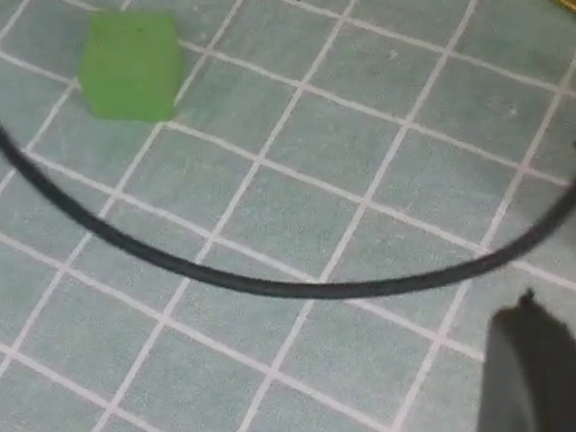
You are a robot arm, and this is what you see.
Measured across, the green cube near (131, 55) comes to 1.7in.
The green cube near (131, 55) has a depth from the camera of 19.4in.
